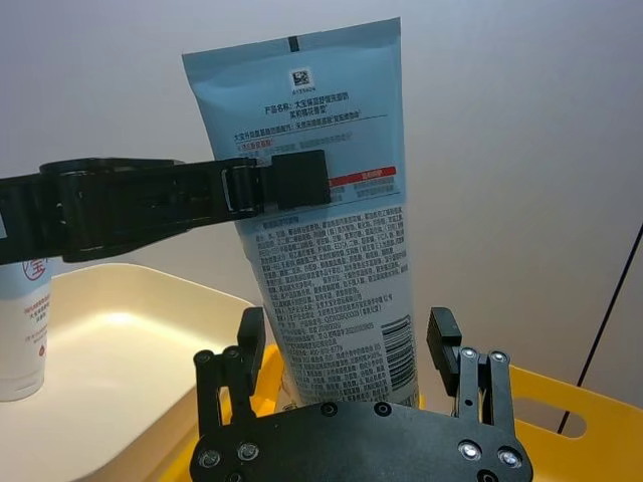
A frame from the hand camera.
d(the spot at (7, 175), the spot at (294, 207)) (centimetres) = 68.9
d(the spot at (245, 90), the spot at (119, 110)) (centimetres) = 50.2
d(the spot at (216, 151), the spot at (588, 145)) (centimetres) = 43.1
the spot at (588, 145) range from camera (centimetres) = 41.6
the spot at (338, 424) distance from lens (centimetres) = 11.5
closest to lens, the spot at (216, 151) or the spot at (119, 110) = spot at (216, 151)
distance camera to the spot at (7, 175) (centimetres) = 61.3
